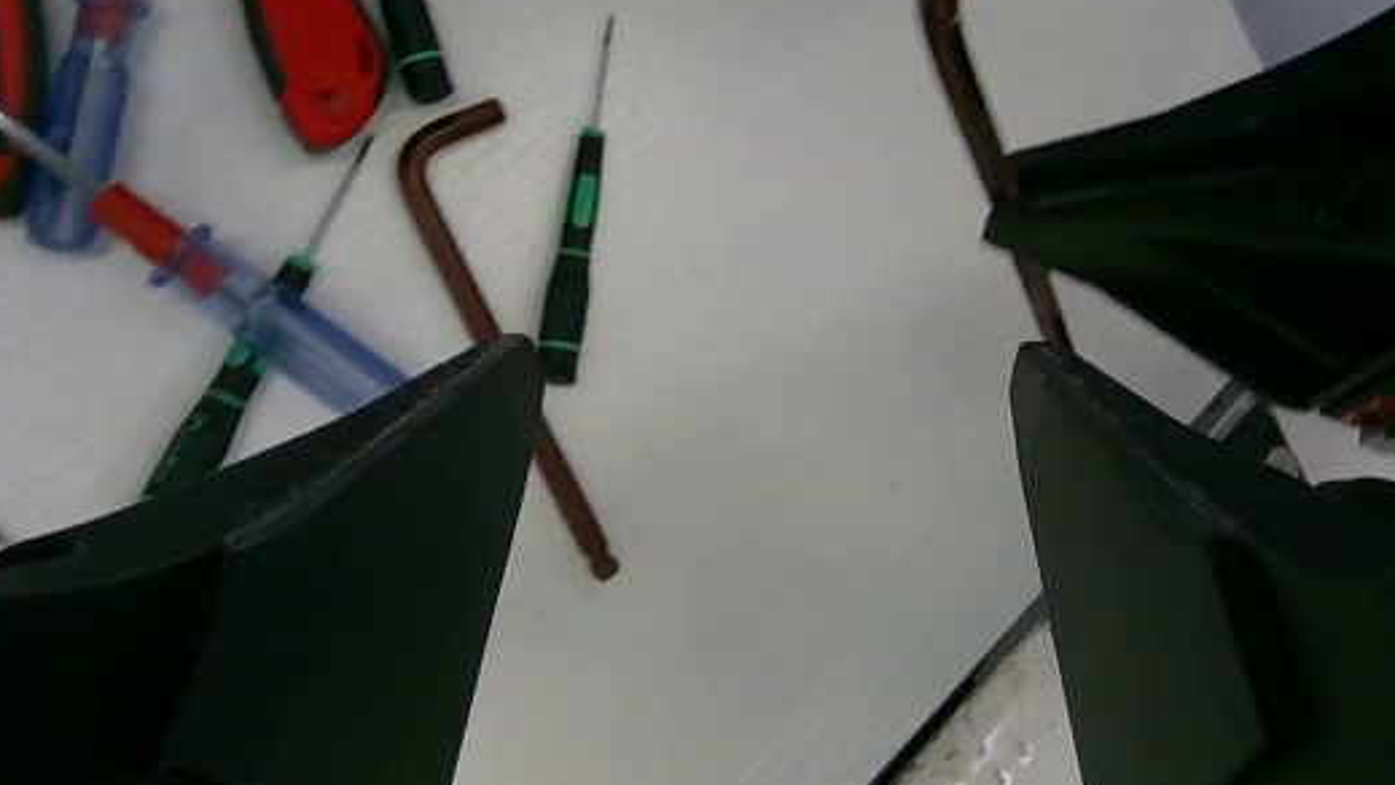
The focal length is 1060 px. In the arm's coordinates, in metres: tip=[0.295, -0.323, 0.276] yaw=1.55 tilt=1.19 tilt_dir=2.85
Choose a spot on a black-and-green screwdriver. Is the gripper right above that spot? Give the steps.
Black-and-green screwdriver: pixel (571, 275)
Going straight down, the gripper lands at: (391, 422)
Error right in the image ≈ 0.055 m
Error up in the image ≈ 0.054 m
Image right, in the arm's axes = (cos(yaw), sin(yaw)) = (cos(1.55), sin(1.55)) = (0.021, 1.000)
Image up, in the arm's axes = (-sin(yaw), cos(yaw)) = (-1.000, 0.021)
Move = error right × image right + error up × image up = 0.055 × (0.021, 1.000) + 0.054 × (-1.000, 0.021) = (-0.053, 0.056) m
New position = tip + move = (0.295, -0.323) + (-0.053, 0.056) = (0.242, -0.267) m
Length of the move = √((-0.053)² + 0.056²) = 0.077 m
Lined up (within 0.02 m)? 0.077 ≥ 0.02, so no
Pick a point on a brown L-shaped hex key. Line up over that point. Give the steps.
Brown L-shaped hex key: pixel (482, 116)
Going straight down, the gripper lands at: (391, 422)
Error right in the image ≈ 0.019 m
Error up in the image ≈ 0.108 m
Image right, in the arm's axes = (cos(yaw), sin(yaw)) = (cos(1.55), sin(1.55)) = (0.021, 1.000)
Image up, in the arm's axes = (-sin(yaw), cos(yaw)) = (-1.000, 0.021)
Move = error right × image right + error up × image up = 0.019 × (0.021, 1.000) + 0.108 × (-1.000, 0.021) = (-0.108, 0.021) m
New position = tip + move = (0.295, -0.323) + (-0.108, 0.021) = (0.187, -0.302) m
Length of the move = √((-0.108)² + 0.021²) = 0.110 m
Lined up already (within 0.02 m)? 0.110 ≥ 0.02, so no
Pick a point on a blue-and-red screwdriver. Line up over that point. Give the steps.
Blue-and-red screwdriver: pixel (92, 76)
Going straight down, the gripper lands at: (391, 422)
Error right in the image ≈ -0.098 m
Error up in the image ≈ 0.098 m
Image right, in the arm's axes = (cos(yaw), sin(yaw)) = (cos(1.55), sin(1.55)) = (0.021, 1.000)
Image up, in the arm's axes = (-sin(yaw), cos(yaw)) = (-1.000, 0.021)
Move = error right × image right + error up × image up = -0.098 × (0.021, 1.000) + 0.098 × (-1.000, 0.021) = (-0.100, -0.096) m
New position = tip + move = (0.295, -0.323) + (-0.100, -0.096) = (0.195, -0.419) m
Length of the move = √((-0.100)² + (-0.096)²) = 0.139 m
Lined up already (within 0.02 m)? 0.139 ≥ 0.02, so no
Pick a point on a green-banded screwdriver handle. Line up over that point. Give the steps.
Green-banded screwdriver handle: pixel (409, 28)
Going straight down, the gripper lands at: (391, 422)
Error right in the image ≈ -0.010 m
Error up in the image ≈ 0.134 m
Image right, in the arm's axes = (cos(yaw), sin(yaw)) = (cos(1.55), sin(1.55)) = (0.021, 1.000)
Image up, in the arm's axes = (-sin(yaw), cos(yaw)) = (-1.000, 0.021)
Move = error right × image right + error up × image up = -0.010 × (0.021, 1.000) + 0.134 × (-1.000, 0.021) = (-0.134, -0.007) m
New position = tip + move = (0.295, -0.323) + (-0.134, -0.007) = (0.161, -0.330) m
Length of the move = √((-0.134)² + (-0.007)²) = 0.134 m
Lined up already (within 0.02 m)? 0.134 ≥ 0.02, so no
